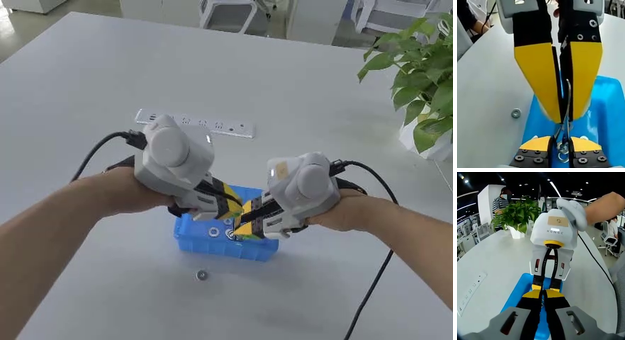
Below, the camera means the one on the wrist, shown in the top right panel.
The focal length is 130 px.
What's the range from the camera to the container at [614, 129]? Use inches. 5.7
What's the range from the camera to the washer at [562, 157]? Use inches. 5.6
What's the range from the camera to the spot at [508, 16]? Use inches. 2.6
What's the range from the camera to the spot at [502, 151]? Use inches. 6.0
